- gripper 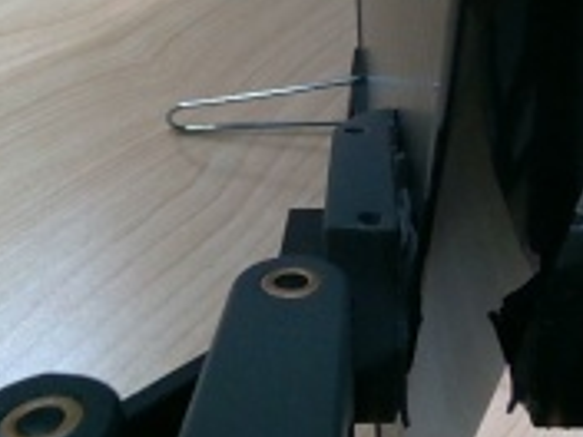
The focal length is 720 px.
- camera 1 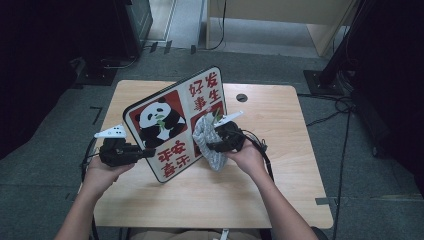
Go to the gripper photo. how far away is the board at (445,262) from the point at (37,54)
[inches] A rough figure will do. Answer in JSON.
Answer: {"result_in": 9}
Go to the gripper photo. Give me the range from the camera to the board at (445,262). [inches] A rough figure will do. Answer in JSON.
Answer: {"result_in": 3}
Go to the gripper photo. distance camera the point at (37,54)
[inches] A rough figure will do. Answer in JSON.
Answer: {"result_in": 11}
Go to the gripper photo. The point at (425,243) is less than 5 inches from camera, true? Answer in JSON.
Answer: {"result": true}
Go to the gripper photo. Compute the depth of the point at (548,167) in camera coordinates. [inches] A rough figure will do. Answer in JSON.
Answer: {"result_in": 2}
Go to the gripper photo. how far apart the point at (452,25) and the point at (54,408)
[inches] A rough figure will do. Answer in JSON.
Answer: {"result_in": 2}
